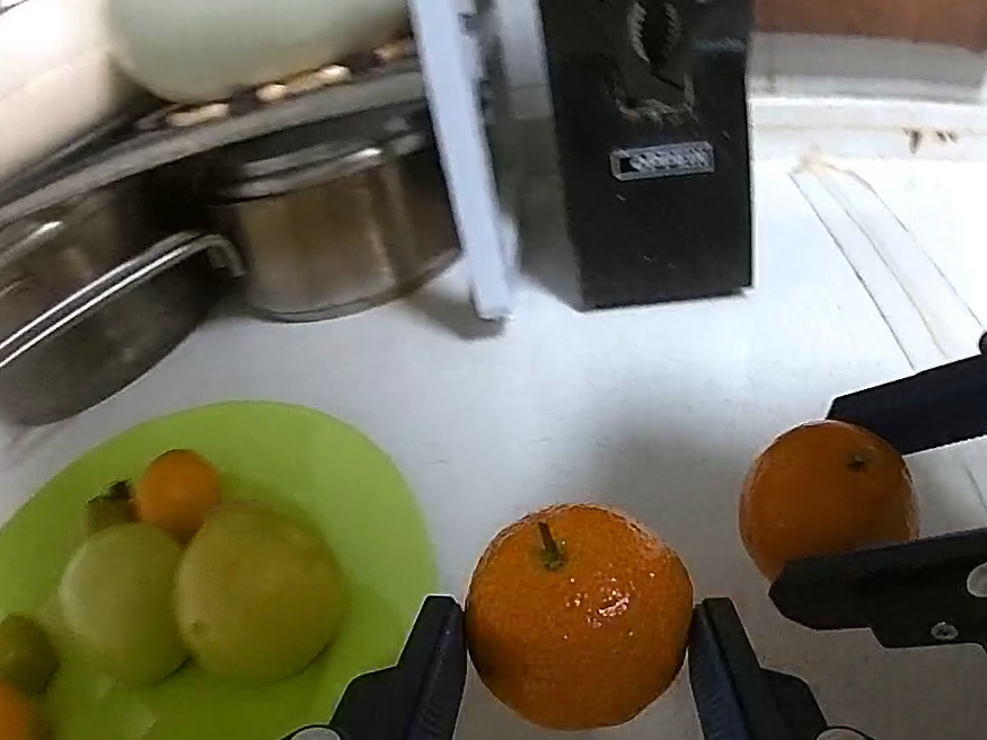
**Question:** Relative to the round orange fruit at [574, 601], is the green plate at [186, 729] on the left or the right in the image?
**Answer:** left

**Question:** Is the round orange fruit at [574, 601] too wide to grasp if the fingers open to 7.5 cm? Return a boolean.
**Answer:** false

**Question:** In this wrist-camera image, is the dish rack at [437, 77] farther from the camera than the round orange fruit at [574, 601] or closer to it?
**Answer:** farther

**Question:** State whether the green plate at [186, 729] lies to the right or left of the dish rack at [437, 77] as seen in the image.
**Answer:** left

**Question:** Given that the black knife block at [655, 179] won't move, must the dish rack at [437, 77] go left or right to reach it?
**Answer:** right

